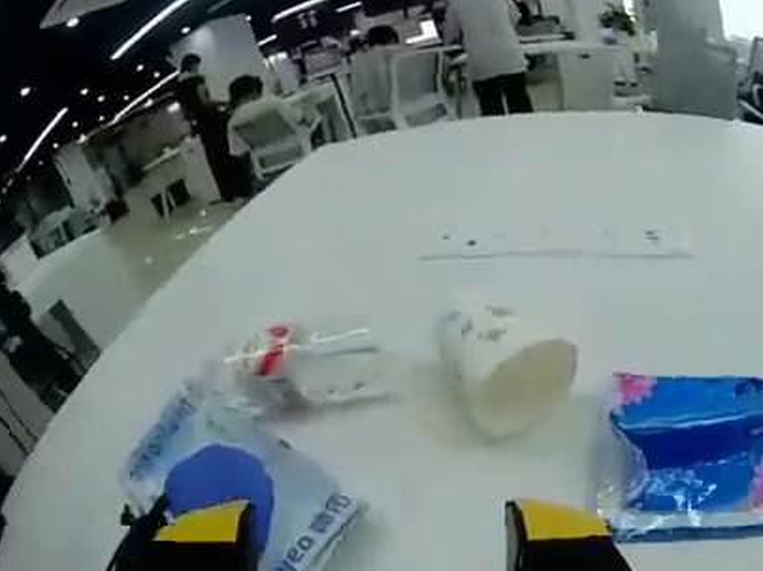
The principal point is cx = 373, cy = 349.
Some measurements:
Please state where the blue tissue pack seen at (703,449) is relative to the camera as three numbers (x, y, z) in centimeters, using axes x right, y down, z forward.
(17.7, 6.1, 15.5)
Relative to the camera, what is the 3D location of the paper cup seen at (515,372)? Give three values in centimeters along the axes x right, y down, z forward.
(7.6, 2.0, 20.9)
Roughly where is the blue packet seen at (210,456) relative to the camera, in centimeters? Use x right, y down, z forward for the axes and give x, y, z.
(-12.7, 9.2, 27.4)
